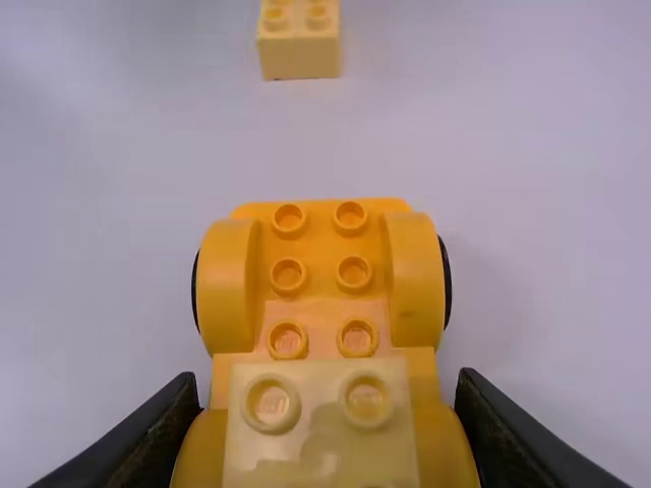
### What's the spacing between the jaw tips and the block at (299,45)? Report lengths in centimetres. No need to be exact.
12 cm

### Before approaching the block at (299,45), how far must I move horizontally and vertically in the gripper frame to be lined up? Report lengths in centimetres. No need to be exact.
1 cm left, 8 cm up

